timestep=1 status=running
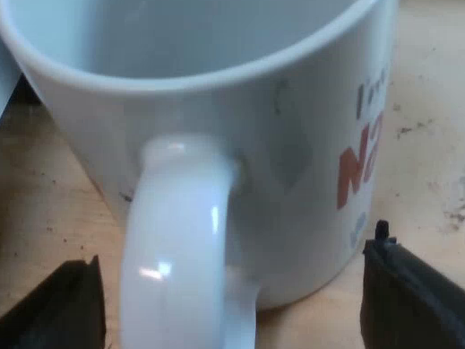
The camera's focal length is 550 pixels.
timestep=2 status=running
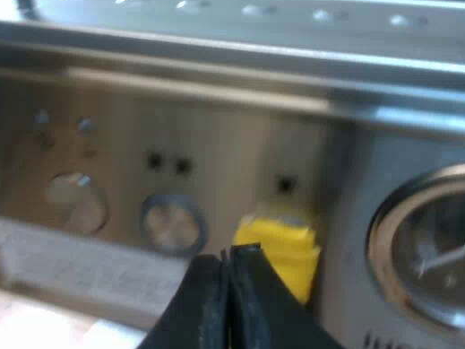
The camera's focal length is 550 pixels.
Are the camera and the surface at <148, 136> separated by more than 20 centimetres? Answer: No
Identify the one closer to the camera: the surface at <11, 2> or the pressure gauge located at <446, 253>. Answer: The pressure gauge located at <446, 253>
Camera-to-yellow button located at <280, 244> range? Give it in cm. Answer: Roughly 13.5 centimetres
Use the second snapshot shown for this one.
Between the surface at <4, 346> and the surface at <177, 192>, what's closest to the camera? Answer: The surface at <177, 192>
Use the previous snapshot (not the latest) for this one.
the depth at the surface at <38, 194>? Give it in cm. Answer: Roughly 19.9 centimetres
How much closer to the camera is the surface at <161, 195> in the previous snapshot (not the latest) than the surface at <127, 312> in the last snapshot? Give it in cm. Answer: 8.1 centimetres
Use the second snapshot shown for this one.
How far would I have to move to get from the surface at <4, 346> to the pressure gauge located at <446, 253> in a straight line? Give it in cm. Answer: Roughly 42.8 centimetres
